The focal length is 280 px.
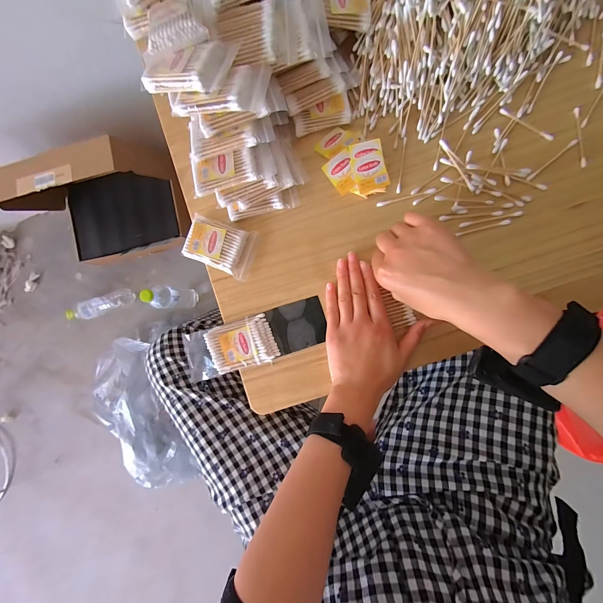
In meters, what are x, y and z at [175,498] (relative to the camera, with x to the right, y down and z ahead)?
(-0.442, 0.690, 0.976)

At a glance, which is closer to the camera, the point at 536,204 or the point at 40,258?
the point at 536,204

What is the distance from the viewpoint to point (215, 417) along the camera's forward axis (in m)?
0.397

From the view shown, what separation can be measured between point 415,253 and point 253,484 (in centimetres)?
34.1

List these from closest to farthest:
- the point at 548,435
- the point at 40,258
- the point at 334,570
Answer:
the point at 334,570 < the point at 548,435 < the point at 40,258

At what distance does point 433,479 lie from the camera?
32.3 centimetres

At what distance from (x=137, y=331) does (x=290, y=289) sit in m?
0.710

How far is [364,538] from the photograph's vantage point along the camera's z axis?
1.021ft

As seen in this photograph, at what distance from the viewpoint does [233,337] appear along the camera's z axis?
0.361m

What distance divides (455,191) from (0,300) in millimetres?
1424

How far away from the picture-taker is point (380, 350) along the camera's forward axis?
31.8cm

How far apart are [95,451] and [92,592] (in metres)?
0.549

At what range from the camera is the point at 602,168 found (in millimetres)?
336

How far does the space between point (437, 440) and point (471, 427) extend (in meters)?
0.043

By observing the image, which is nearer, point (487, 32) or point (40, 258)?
point (487, 32)

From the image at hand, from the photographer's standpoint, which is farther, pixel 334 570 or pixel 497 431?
pixel 497 431

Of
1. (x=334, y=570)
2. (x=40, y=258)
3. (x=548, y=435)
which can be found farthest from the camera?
(x=40, y=258)

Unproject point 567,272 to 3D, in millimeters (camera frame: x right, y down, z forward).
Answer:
(320, -35, 336)

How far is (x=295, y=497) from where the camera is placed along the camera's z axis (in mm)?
244

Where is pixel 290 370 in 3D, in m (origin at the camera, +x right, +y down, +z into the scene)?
(-0.015, 0.090, 0.364)

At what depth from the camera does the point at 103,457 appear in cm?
98.2

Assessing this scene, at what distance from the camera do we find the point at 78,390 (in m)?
0.990

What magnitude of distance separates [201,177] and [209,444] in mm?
345
